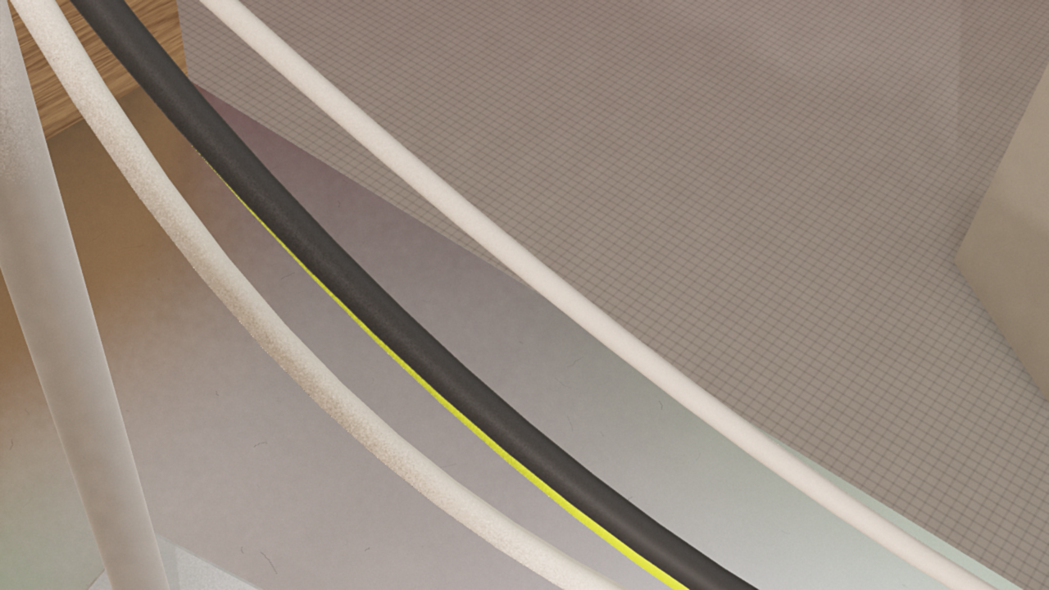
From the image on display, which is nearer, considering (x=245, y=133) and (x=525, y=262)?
(x=525, y=262)

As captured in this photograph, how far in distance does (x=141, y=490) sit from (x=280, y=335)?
14.0 centimetres

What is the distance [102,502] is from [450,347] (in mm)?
258

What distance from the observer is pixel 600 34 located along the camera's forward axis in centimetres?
216.0

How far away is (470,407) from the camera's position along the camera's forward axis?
255mm

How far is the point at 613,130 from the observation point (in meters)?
1.979

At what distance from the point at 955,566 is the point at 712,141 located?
1.798 meters

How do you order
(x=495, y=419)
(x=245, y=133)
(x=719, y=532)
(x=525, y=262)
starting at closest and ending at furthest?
(x=525, y=262)
(x=495, y=419)
(x=719, y=532)
(x=245, y=133)

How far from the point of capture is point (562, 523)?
546mm

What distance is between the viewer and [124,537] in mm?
389

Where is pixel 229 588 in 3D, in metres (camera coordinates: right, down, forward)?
(-0.120, 0.120, 0.495)

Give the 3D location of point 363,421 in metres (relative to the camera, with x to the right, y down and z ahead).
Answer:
(-0.038, 0.030, 0.283)

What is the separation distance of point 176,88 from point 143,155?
28mm

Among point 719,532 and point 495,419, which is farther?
point 719,532

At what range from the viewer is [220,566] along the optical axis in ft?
1.652

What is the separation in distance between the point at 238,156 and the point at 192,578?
30.5cm

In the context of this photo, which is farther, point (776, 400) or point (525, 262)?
point (776, 400)

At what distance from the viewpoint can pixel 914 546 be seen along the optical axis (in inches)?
8.76

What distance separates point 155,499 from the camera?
1.765 ft

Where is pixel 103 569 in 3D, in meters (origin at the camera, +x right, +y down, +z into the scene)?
(-0.173, 0.113, 0.498)

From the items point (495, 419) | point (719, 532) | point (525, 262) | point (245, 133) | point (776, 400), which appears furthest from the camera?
point (776, 400)

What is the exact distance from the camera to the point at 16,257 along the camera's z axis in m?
0.294

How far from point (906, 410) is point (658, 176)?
1.760 ft
